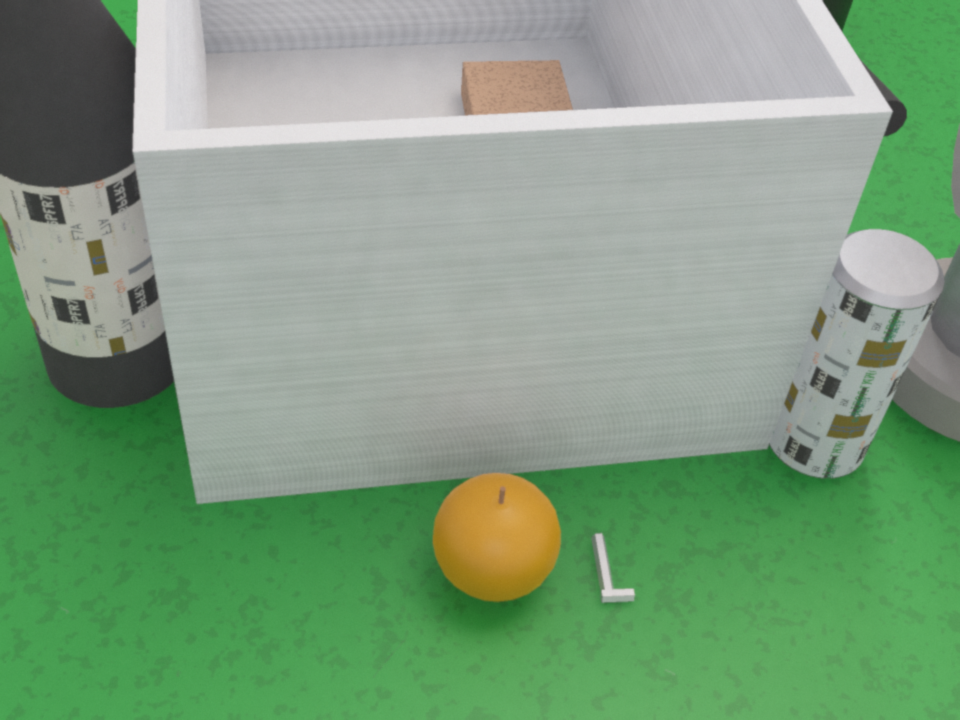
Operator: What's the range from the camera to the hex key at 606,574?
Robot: Approx. 59.8 cm.
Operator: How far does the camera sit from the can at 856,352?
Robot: Approx. 58.0 cm.
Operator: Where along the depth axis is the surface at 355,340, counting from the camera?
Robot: Approx. 55.0 cm.
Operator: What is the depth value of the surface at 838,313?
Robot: Approx. 57.4 cm.
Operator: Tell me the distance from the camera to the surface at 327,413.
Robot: Approx. 58.4 cm.
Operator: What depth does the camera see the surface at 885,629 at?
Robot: Approx. 59.4 cm.
